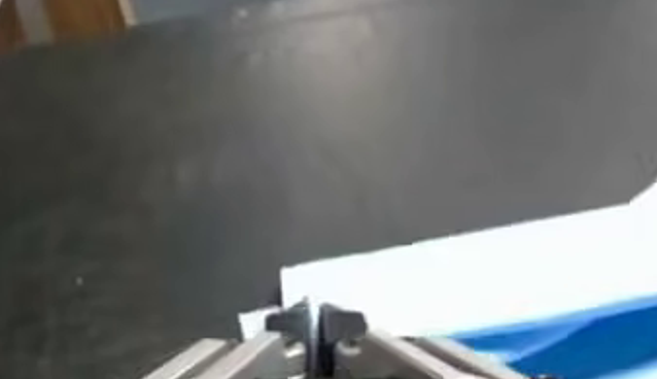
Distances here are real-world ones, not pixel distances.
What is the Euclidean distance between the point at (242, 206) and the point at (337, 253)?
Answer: 0.064 m
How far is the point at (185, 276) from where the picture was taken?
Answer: 0.313 m
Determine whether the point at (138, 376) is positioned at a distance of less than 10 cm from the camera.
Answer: nope
